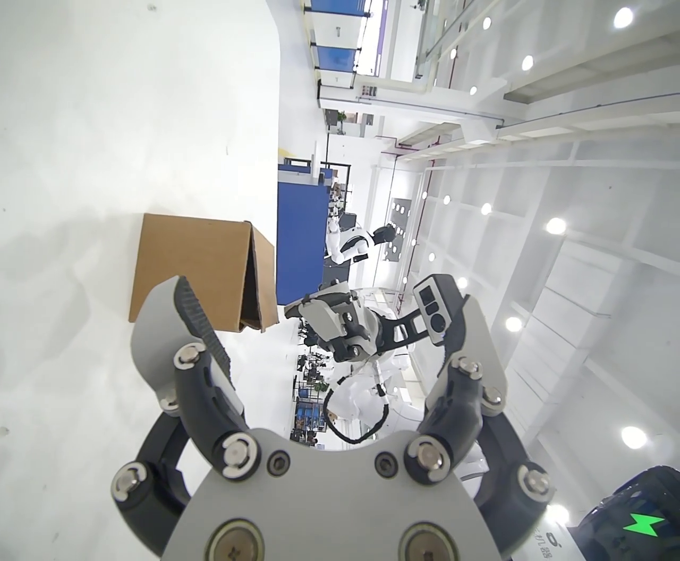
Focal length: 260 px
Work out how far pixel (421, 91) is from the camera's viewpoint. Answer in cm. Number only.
498.3
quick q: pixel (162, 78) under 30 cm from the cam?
Yep.
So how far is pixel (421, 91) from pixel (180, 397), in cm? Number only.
660.9
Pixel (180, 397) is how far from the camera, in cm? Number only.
6.8
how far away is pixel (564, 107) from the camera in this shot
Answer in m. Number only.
3.787
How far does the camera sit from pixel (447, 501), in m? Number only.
0.051
